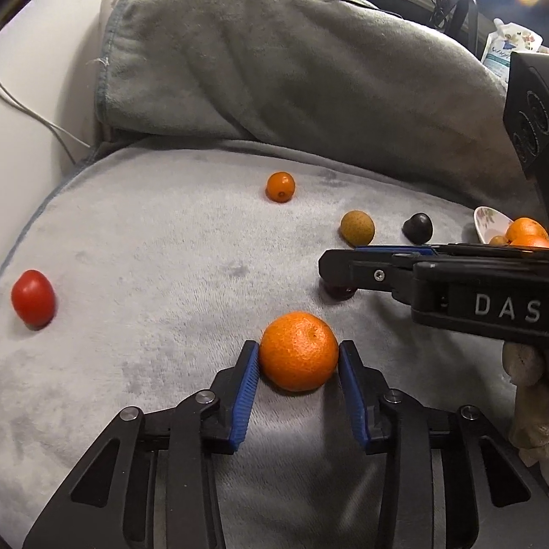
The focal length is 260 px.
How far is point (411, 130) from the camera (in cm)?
22.6
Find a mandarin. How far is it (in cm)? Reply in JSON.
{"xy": [298, 350], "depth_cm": 10.4}
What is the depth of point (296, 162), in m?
0.256
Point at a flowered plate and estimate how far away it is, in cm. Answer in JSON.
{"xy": [488, 219], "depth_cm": 24.6}
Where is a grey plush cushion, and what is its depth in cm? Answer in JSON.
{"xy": [144, 346], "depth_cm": 11.0}
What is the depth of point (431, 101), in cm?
19.5
